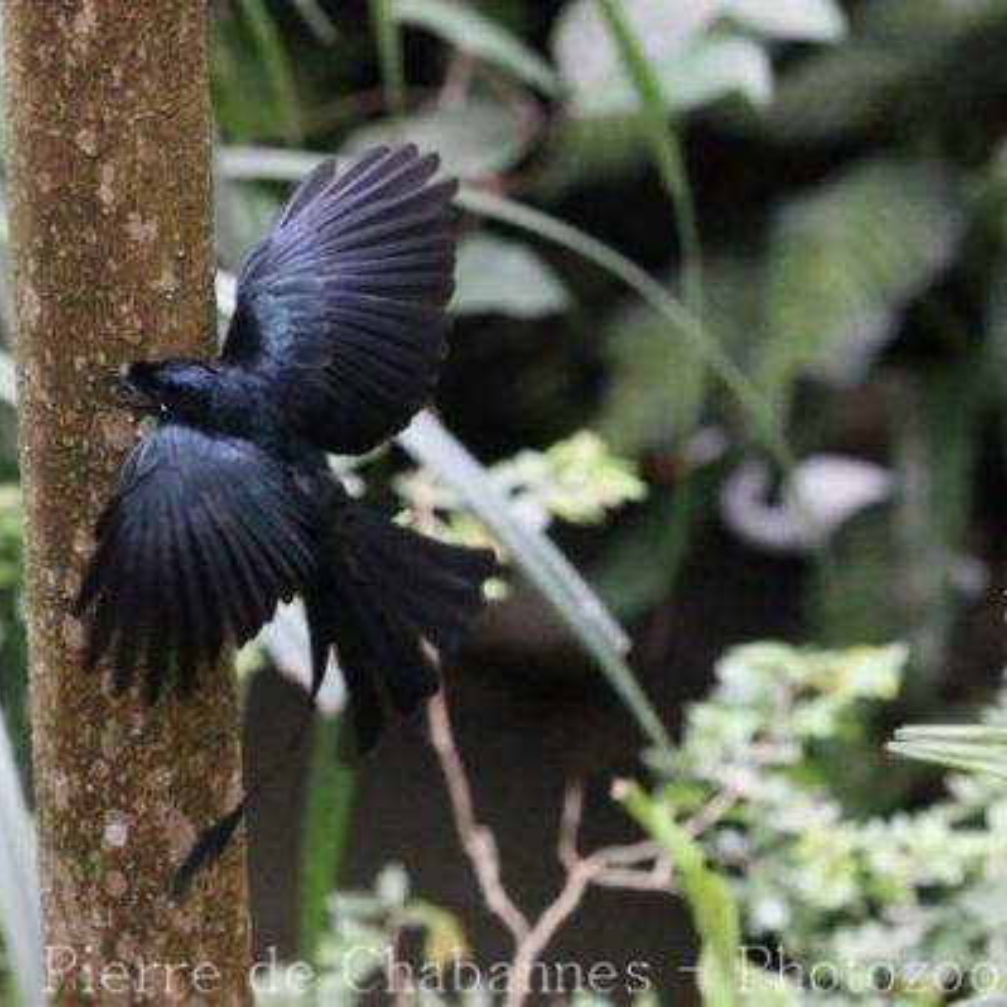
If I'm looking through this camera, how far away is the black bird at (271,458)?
Roughly 151.9 cm.
